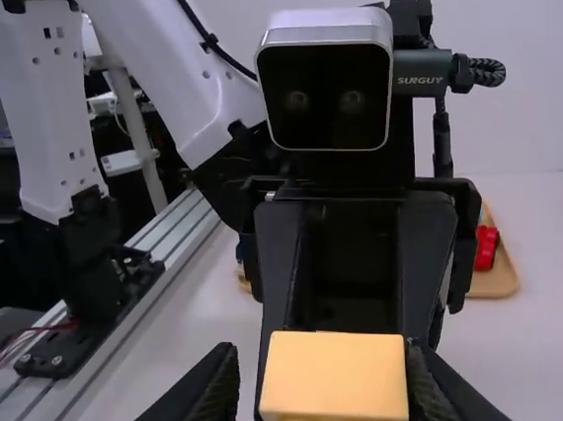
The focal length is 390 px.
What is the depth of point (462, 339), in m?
0.423
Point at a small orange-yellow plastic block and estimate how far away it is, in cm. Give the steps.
Pixel: (334, 397)
Edge pixels: (262, 391), (406, 391)
Size in the image = 406 - 262 = 144 px
Actual size ≈ 3.1 cm
Depth = focal length × actual size / size in the image = 390 × 3.1 / 144 = 8.4 cm
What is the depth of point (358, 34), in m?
0.115
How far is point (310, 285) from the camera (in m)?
0.162
